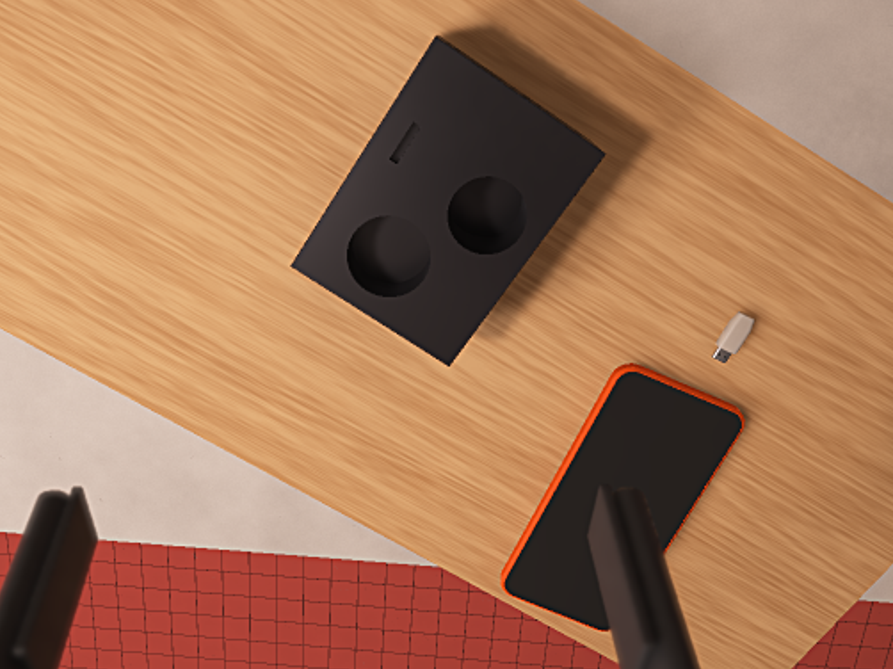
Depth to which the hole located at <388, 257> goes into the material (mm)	24
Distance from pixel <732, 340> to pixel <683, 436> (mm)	58
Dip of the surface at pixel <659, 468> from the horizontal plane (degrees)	0
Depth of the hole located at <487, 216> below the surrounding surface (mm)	35
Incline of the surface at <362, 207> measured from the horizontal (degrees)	0
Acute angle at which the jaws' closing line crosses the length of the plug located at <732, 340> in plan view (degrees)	66
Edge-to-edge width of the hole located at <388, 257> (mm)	39
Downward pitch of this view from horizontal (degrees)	70
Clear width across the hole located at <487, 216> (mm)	36
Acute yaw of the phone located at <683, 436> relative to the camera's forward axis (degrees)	22
